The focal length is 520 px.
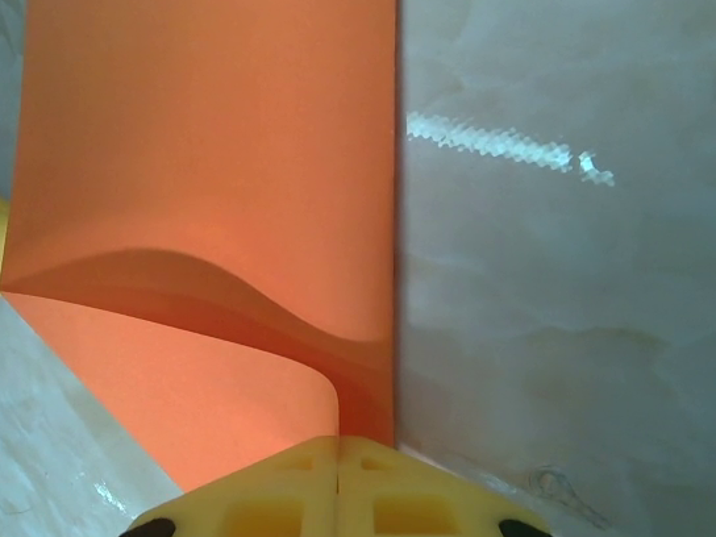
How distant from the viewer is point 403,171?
0.091 meters

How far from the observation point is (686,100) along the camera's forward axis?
7.0 cm

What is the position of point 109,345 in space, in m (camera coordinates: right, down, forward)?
(-0.068, 0.021, 0.139)

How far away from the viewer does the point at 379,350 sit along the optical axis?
98mm

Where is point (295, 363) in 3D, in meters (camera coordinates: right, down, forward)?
(-0.013, 0.020, 0.108)

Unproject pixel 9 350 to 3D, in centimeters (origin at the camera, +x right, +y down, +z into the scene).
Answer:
(-12.2, 2.9, 17.4)

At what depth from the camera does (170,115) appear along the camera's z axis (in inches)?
4.36

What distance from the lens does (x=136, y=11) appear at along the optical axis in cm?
11.0

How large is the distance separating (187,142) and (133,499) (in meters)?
0.112

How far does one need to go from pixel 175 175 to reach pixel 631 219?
8.9cm

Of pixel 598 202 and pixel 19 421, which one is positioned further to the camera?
pixel 19 421

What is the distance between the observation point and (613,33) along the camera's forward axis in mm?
72

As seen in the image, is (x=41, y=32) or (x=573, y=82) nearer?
(x=573, y=82)

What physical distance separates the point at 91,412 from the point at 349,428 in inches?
3.83

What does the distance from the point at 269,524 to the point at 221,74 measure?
3.21 inches

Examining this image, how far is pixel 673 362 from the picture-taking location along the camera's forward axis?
0.077 metres

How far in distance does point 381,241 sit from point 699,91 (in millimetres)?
51

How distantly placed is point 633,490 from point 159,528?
2.80 inches

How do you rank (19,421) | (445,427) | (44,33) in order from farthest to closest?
(19,421), (44,33), (445,427)

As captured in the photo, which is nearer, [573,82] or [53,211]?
[573,82]

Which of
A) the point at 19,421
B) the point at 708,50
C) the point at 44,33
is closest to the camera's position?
the point at 708,50

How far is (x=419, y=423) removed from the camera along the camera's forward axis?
10.0 centimetres

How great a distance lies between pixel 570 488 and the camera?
88 mm
